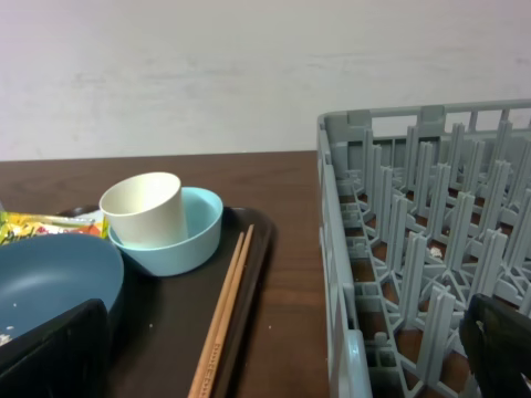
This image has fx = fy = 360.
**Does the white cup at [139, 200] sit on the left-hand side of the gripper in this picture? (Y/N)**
Y

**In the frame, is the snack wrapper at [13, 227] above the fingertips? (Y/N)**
Y

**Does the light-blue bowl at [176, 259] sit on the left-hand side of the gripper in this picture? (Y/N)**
Y

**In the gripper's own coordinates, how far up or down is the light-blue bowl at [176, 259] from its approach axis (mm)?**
128 mm down

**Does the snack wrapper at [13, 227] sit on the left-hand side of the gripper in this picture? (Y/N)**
Y

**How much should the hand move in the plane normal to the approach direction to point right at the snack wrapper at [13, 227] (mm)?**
286 mm left, 115 mm down

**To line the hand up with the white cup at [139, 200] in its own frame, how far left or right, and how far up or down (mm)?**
143 mm left, 82 mm down

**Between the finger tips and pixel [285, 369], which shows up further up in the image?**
the finger tips

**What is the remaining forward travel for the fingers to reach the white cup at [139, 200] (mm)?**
255 mm

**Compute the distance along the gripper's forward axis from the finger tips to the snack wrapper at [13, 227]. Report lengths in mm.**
258 mm

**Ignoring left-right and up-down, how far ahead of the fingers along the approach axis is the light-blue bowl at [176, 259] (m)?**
0.219 m

